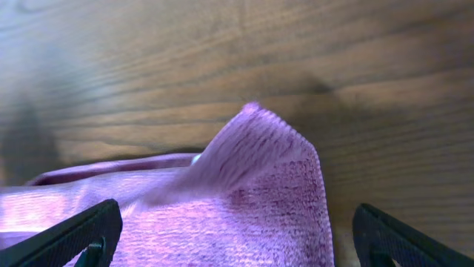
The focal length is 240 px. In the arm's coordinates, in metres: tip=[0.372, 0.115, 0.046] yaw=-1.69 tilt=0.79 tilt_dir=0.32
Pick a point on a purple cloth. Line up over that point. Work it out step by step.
Purple cloth: pixel (259, 225)
Going straight down, the gripper lands at: (265, 214)
Error right in the picture ≈ -0.004 m
Error up in the picture ≈ -0.006 m
Picture right, in the arm's axes = (cos(yaw), sin(yaw)) = (cos(-1.69), sin(-1.69)) = (-0.119, -0.993)
Picture up, in the arm's axes = (-sin(yaw), cos(yaw)) = (0.993, -0.119)
Move = error right × picture right + error up × picture up = -0.004 × (-0.119, -0.993) + (-0.006) × (0.993, -0.119) = (-0.005, 0.005) m
New position = tip + move = (0.372, 0.115) + (-0.005, 0.005) = (0.367, 0.120) m
Length of the move = √((-0.005)² + 0.005²) = 0.007 m
Lined up before the move (within 0.02 m)? 0.007 < 0.02, so yes
